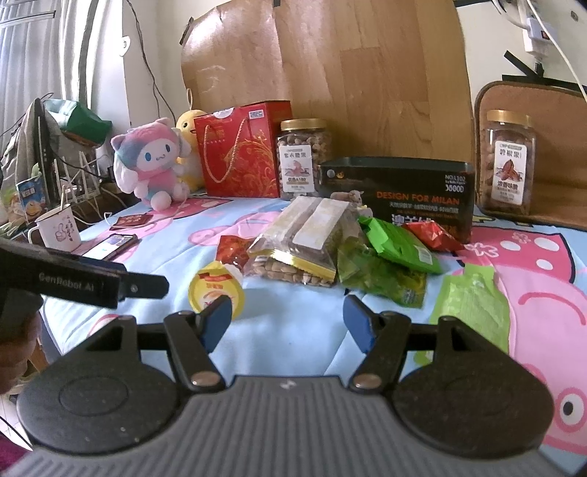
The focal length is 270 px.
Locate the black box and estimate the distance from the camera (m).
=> <396, 190>, 0.30 m
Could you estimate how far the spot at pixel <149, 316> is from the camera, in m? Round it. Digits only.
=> 0.23
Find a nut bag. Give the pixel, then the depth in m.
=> <297, 246>, 0.24 m
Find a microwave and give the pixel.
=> No microwave visible.
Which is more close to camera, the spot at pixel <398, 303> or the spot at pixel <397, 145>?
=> spot at pixel <398, 303>
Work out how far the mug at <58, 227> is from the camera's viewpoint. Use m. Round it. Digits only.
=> 0.39
